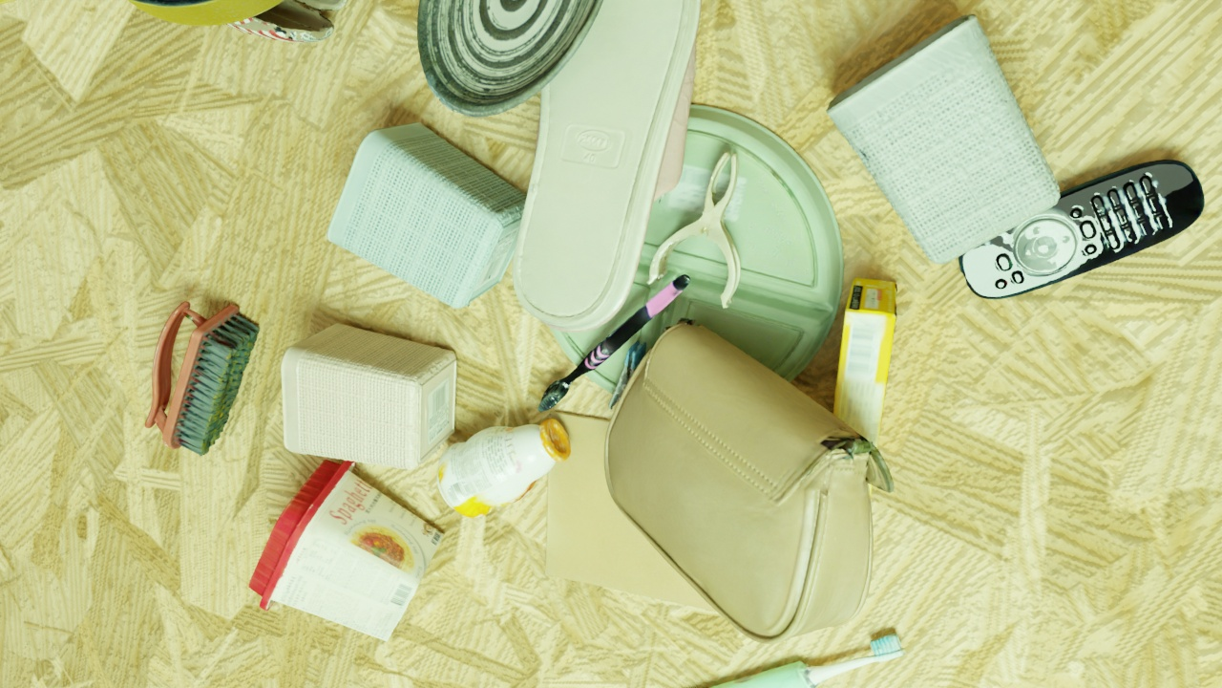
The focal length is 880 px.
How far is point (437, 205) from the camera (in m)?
0.592
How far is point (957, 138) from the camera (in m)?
0.475
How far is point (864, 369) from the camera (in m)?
0.562
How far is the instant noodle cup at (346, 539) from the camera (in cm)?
74.8
